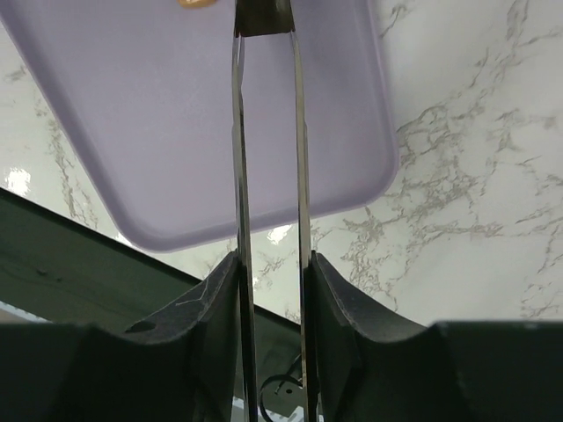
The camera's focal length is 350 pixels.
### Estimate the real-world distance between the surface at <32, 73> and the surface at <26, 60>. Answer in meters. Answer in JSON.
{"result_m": 0.009}

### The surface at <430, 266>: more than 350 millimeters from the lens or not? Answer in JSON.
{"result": false}

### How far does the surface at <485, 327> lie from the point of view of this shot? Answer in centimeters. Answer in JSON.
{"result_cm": 3.5}

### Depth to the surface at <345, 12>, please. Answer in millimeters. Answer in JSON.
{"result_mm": 207}

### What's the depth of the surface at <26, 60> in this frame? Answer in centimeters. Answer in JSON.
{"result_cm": 22.7}

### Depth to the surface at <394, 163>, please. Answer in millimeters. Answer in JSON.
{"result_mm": 239}

